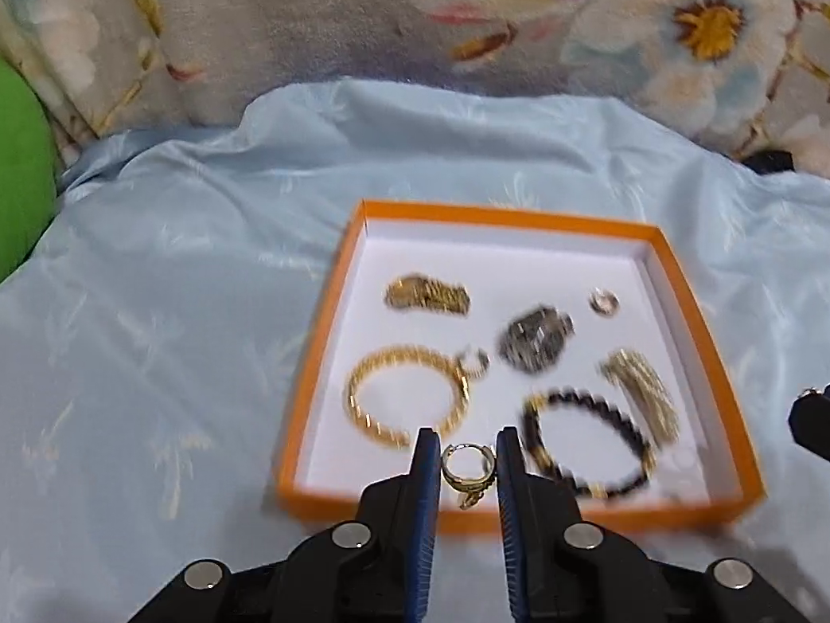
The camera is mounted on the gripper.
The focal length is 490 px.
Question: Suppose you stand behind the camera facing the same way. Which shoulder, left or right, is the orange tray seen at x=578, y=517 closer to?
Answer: right

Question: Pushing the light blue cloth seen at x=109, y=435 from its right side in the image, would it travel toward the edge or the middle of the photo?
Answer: the edge

